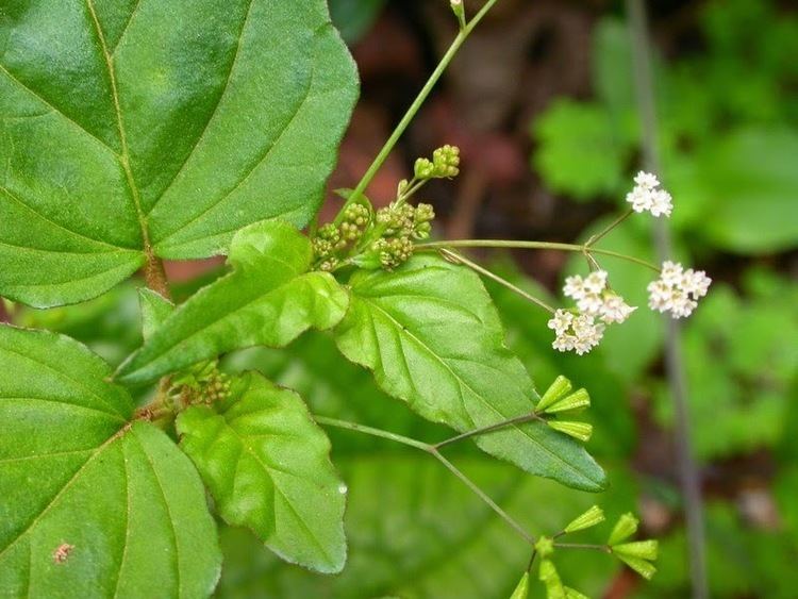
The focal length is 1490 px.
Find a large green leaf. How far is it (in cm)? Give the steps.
Position in the image: (454, 362)
Edge pixels: (359, 272), (599, 489)
Apparent span = sqrt((599 - 359)^2 + (489 - 272)^2) = 324 px
Physical span ≈ 2.4 cm
Distance from the camera = focal length * physical span / apparent span = 1490 * 2.4 / 324 = 11.0 cm
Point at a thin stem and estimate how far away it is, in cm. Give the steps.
Position in the image: (531, 246)
Edge pixels: (418, 244), (659, 269)
Apparent span = sqrt((659 - 418)^2 + (269 - 244)^2) = 242 px
Physical span ≈ 1.8 cm
Distance from the camera = focal length * physical span / apparent span = 1490 * 1.8 / 242 = 11.1 cm
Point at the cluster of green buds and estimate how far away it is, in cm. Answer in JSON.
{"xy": [341, 235], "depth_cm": 11.7}
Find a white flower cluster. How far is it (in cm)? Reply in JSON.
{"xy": [587, 314], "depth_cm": 11.4}
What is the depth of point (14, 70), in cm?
11.5
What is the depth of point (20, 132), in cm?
11.5
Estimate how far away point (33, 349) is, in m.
0.113
